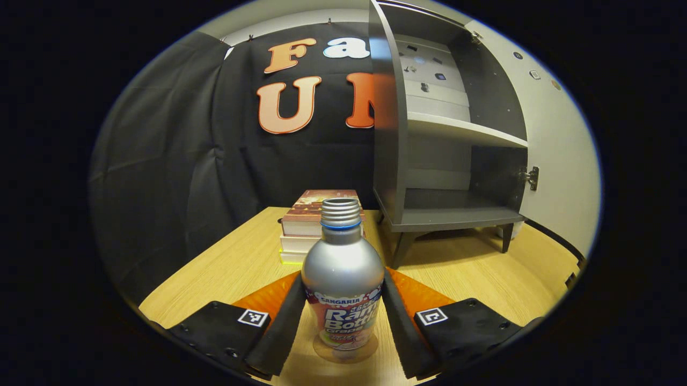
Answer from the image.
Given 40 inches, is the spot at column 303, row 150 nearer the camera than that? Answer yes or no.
Yes
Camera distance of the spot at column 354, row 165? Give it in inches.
Estimated at 27.6 inches.
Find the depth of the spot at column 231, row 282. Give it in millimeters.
Around 260 millimeters.
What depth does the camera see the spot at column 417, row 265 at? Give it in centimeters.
That's 33.3 centimeters.
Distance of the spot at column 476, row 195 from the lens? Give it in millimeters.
Close to 429 millimeters.
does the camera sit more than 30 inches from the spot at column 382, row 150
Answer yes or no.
No
